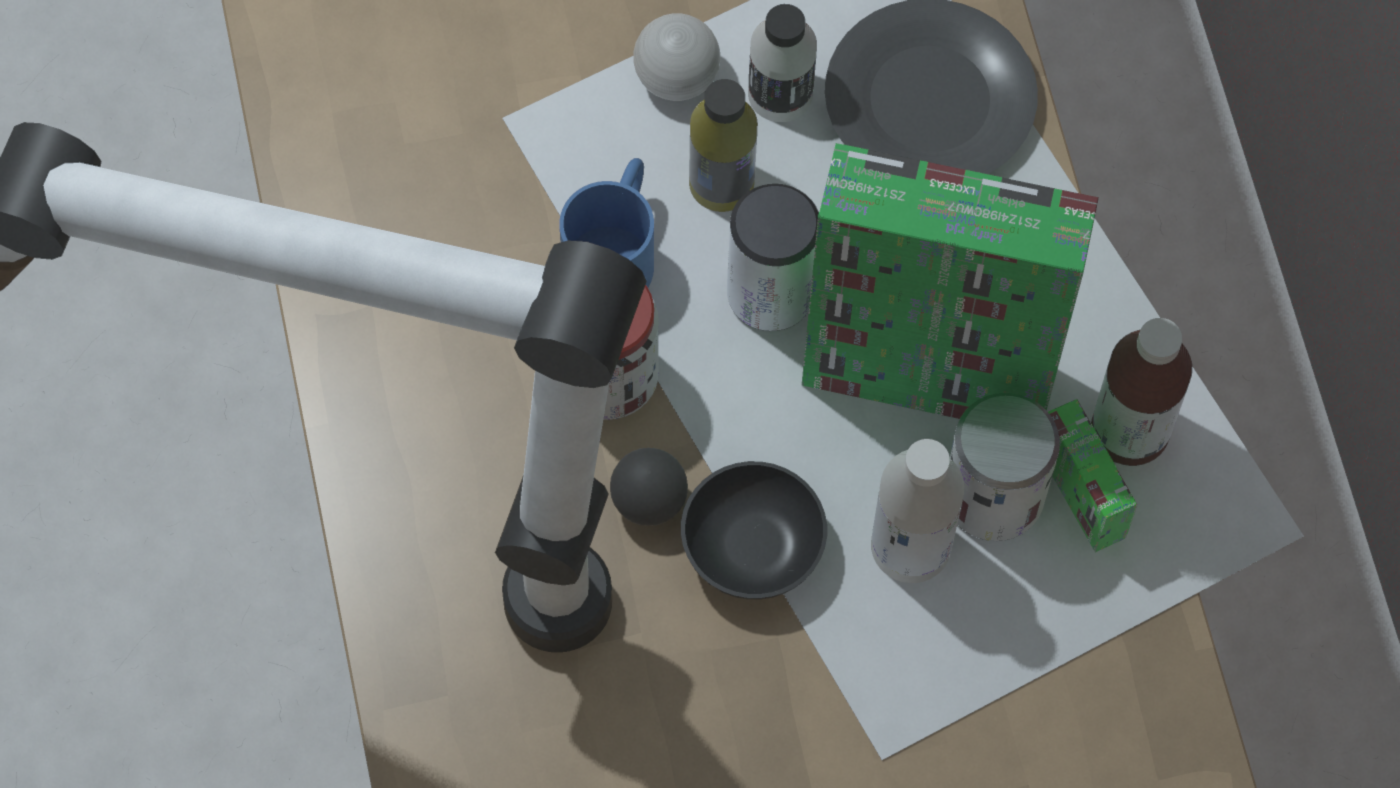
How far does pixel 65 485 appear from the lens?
10.545 ft

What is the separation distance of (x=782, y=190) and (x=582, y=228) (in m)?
0.183

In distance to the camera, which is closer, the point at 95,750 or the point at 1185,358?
the point at 1185,358

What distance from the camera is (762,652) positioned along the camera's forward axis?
2.475 meters

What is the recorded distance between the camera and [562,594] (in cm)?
240.7

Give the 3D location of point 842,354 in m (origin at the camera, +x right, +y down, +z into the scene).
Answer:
(0.103, -0.029, 2.488)

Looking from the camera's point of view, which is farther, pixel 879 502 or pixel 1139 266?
pixel 1139 266

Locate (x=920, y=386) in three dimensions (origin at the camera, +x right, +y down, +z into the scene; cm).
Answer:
(16.1, -0.5, 250.8)

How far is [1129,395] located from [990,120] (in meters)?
0.309

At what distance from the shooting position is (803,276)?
2498 millimetres

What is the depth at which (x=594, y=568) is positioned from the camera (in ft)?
8.077

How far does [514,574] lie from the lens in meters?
2.459

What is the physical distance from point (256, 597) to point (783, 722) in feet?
2.818

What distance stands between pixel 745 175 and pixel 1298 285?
0.881 m

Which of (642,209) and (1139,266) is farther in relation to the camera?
(1139,266)

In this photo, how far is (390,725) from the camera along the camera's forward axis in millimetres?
2450

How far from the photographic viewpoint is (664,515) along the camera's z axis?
247.8 centimetres
